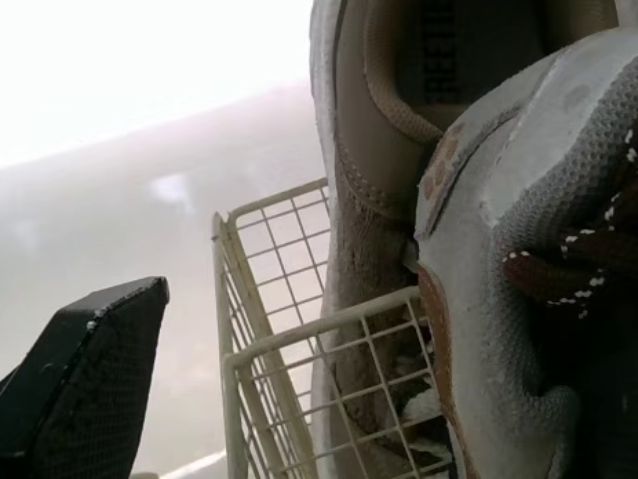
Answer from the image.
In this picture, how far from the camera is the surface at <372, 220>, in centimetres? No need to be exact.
15cm.
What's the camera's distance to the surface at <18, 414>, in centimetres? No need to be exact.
6cm.
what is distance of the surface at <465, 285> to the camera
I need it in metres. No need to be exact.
0.09m.
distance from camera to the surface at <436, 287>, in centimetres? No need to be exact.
10cm.
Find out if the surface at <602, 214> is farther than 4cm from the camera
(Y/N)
Y.
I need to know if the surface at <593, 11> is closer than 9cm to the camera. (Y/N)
N.
